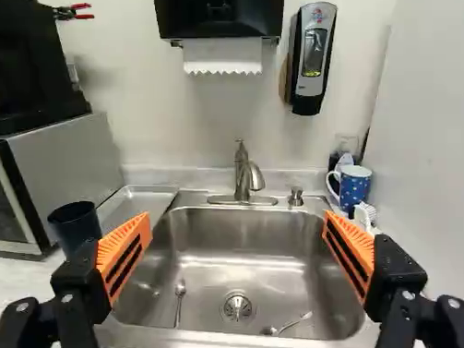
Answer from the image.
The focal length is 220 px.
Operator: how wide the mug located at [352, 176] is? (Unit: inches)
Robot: 5.7 in.
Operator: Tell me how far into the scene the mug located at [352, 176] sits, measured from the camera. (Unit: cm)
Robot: 67.9 cm.
